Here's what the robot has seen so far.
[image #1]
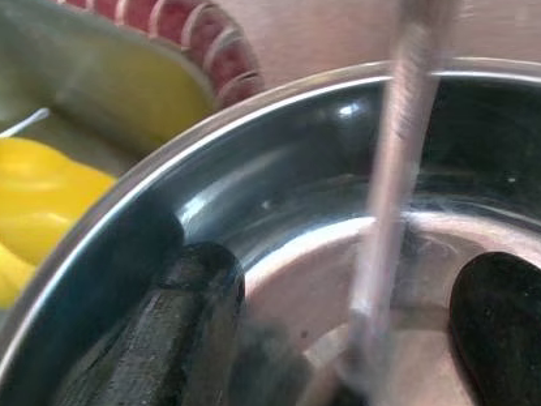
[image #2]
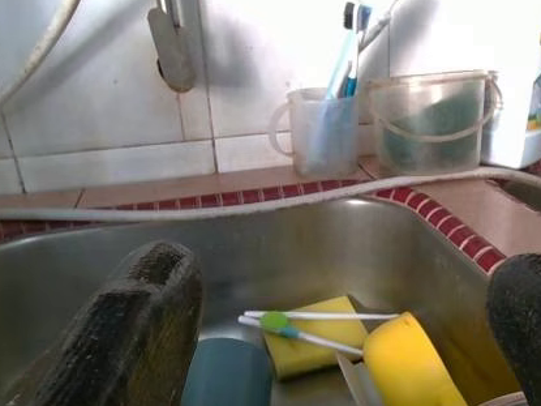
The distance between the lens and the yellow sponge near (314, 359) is 0.475 m.
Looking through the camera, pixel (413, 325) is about 0.365 m away.
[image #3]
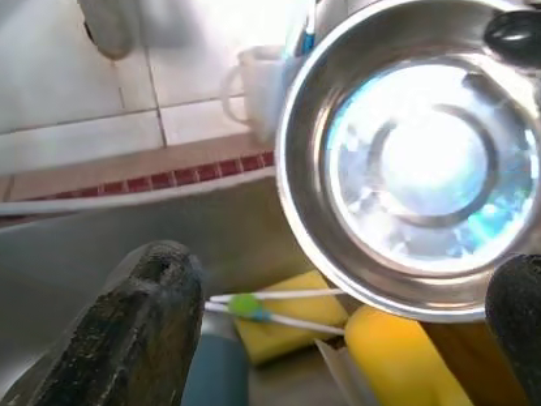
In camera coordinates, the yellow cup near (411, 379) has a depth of 0.318 m.
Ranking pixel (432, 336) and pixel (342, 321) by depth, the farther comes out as pixel (342, 321).
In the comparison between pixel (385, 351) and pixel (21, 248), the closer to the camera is pixel (385, 351).
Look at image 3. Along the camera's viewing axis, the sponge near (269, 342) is 0.448 m out.
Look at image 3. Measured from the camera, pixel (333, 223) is 0.249 m away.
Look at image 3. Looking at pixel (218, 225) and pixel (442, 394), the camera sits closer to pixel (442, 394).
